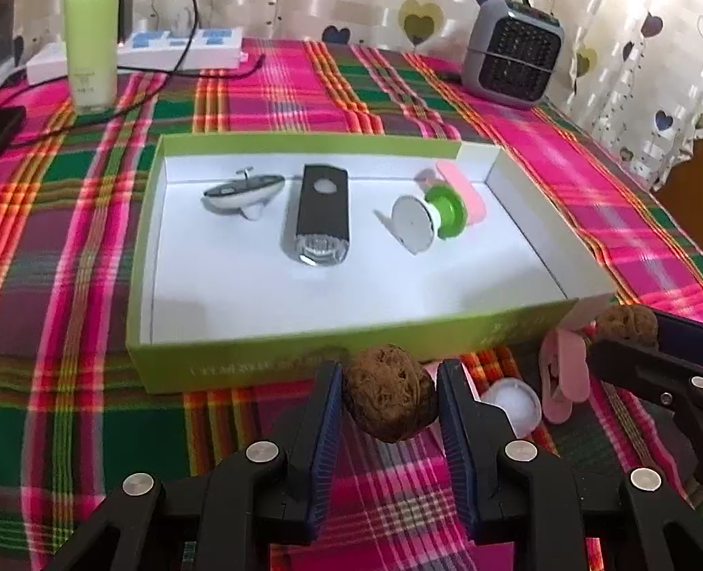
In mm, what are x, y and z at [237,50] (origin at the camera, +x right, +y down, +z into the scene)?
(-123, -239, 370)

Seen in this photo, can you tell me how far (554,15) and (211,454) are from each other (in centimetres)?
77.6

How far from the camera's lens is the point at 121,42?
1.120 feet

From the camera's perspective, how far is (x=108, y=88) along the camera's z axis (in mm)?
282

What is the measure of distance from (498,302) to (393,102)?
9.97 inches

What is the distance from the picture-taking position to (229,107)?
0.316 meters

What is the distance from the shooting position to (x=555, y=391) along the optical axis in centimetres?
17.5

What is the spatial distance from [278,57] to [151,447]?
433 millimetres

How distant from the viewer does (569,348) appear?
18.5cm

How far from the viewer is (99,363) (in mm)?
157

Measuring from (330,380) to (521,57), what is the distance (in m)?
0.465

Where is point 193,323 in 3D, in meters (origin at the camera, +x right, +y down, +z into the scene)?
(-0.072, 0.018, 0.180)

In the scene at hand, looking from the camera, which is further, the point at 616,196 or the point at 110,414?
the point at 616,196

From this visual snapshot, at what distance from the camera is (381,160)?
26.9 centimetres

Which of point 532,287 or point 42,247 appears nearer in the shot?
point 42,247

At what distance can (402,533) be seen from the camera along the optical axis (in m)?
0.137

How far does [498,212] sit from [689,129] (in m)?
0.859

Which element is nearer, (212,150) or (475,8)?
(212,150)

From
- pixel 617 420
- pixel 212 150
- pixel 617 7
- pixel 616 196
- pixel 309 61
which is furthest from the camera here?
pixel 617 7

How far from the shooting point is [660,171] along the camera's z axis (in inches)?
31.30

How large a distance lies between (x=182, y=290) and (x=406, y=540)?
0.148 m

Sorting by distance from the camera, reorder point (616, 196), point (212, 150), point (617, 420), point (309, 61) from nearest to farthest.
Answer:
point (617, 420)
point (212, 150)
point (616, 196)
point (309, 61)

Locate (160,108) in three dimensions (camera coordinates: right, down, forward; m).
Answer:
(-0.165, -0.147, 0.304)
